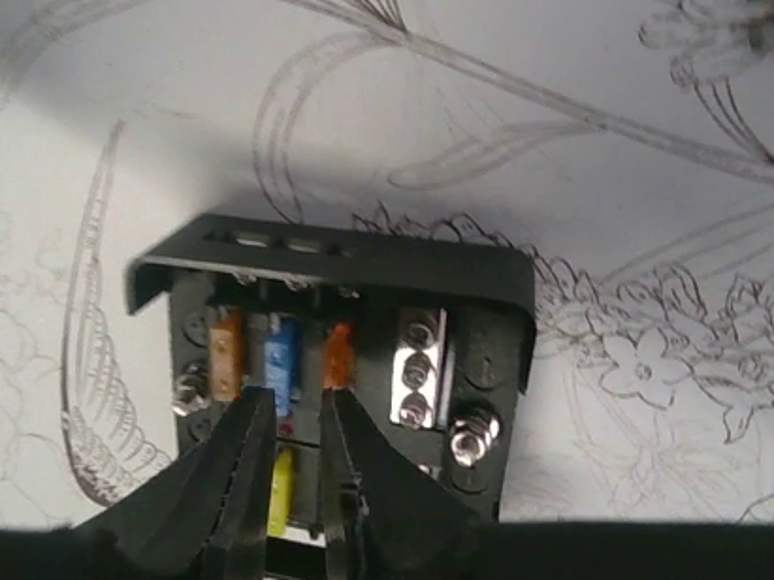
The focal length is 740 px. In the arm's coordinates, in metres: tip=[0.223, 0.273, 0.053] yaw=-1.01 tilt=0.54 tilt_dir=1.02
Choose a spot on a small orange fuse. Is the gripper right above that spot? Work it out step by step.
Small orange fuse: pixel (336, 356)
Where the gripper would land: (304, 362)
Offset right in the image ≈ 0.008 m
Offset up in the image ≈ 0.003 m
Image right, in the arm's axes = (cos(yaw), sin(yaw)) = (cos(-1.01), sin(-1.01)) = (0.532, -0.847)
Image up, in the arm's axes = (-sin(yaw), cos(yaw)) = (0.847, 0.532)
Move = offset right · image right + offset up · image up = 0.008 · (0.532, -0.847) + 0.003 · (0.847, 0.532) = (0.007, -0.005) m
Target = tip + move = (0.223, 0.273) + (0.007, -0.005) = (0.230, 0.268) m
Distance to move = √(0.007² + (-0.005)²) = 0.009 m
Lined up (within 0.02 m)? 0.009 < 0.02, so yes
